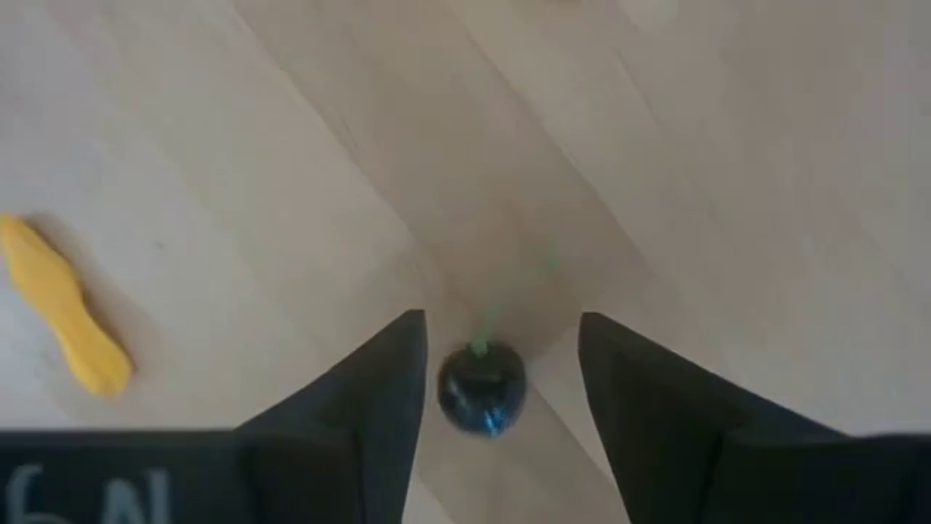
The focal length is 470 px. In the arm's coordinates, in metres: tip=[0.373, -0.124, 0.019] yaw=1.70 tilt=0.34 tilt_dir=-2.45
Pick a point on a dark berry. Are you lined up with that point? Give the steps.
Dark berry: at (480, 392)
Where the gripper would land: (517, 316)
Gap right in the picture ≈ -0.007 m
Gap up in the picture ≈ -0.017 m
Picture right, in the arm's axes = (cos(yaw), sin(yaw)) = (cos(1.70), sin(1.70)) = (-0.129, 0.992)
Picture up, in the arm's axes = (-sin(yaw), cos(yaw)) = (-0.992, -0.129)
Move = gap right · picture right + gap up · picture up = -0.007 · (-0.129, 0.992) + (-0.017) · (-0.992, -0.129) = (0.018, -0.005) m
Target = tip + move = (0.373, -0.124) + (0.018, -0.005) = (0.391, -0.129) m
Distance to move = √(0.018² + (-0.005)²) = 0.019 m
Lined up (within 0.02 m)? 0.019 < 0.02, so yes
